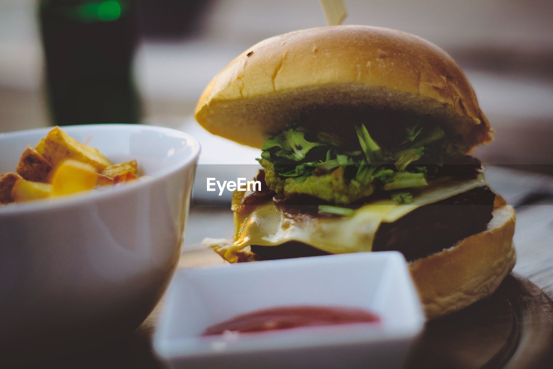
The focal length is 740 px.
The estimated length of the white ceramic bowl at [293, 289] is 7.9cm.
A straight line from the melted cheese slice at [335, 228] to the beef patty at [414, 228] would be 2.9cm long.
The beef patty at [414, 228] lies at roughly 27.6cm from the camera.
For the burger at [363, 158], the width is 9.7cm.
